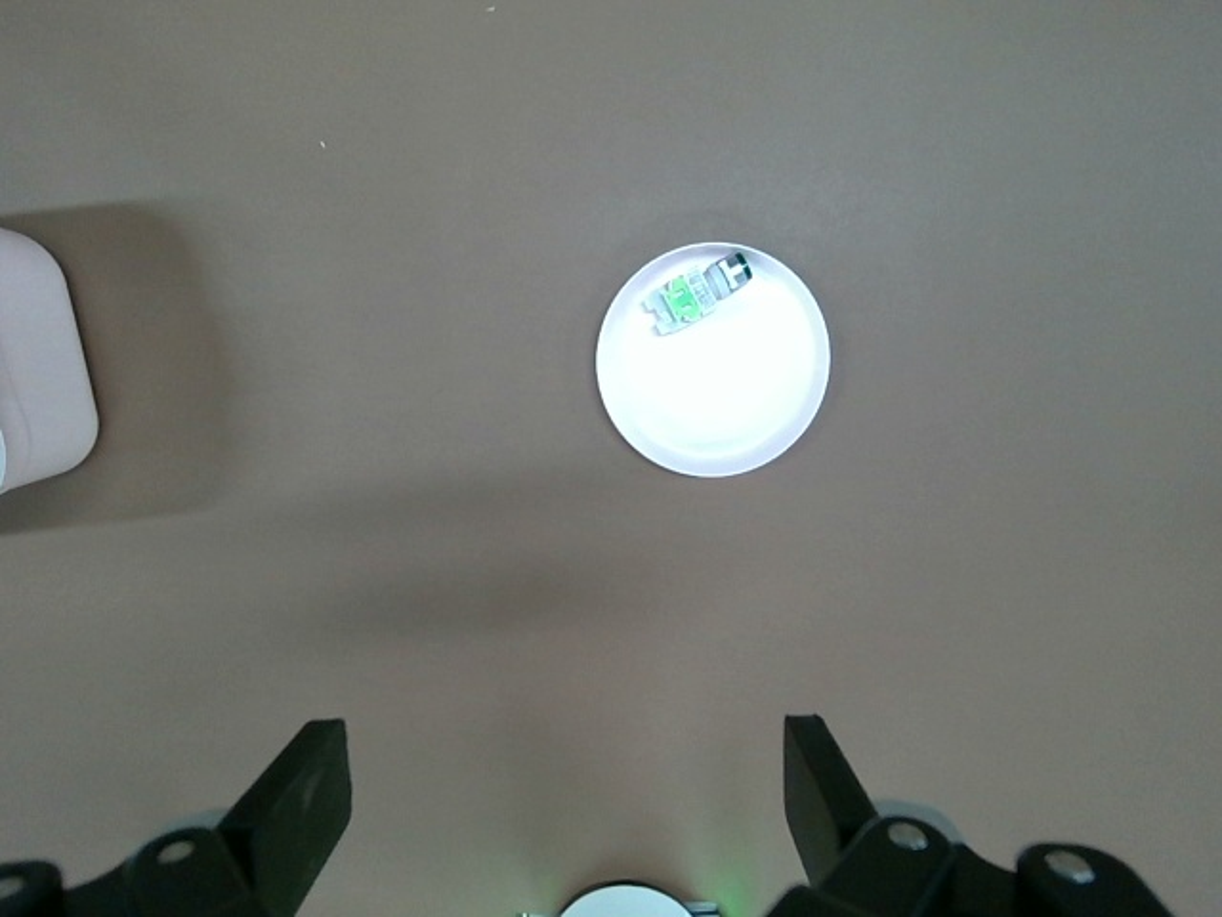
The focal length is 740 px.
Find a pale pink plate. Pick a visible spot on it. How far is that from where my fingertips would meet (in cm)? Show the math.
Where the fingertips would meet: at (566, 730), depth ≈ 16.4 cm
Pale pink plate: at (716, 411), depth ≈ 60.4 cm
Forward = object depth − fingertip depth = 60.4 − 16.4 = 44.0 cm
Right of the fingertips ≈ 9.4 cm
Down from the fingertips ≈ -10.0 cm
Distance = √(forward² + right² + down²) = √(44.0² + 9.4² + (-10.0)²) = 46.1 cm
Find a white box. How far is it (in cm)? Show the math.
Position in the image: (39, 363)
Edges: (50, 253), (50, 476)
Size in pixels = 476 − 253 = 223 px
Real size ≈ 17.9 cm
Distance from the camera = focal length × real size / size in pixels = 740 × 17.9 / 223 = 59.4 cm
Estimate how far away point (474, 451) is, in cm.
61.7
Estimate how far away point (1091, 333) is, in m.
0.588
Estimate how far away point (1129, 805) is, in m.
0.657
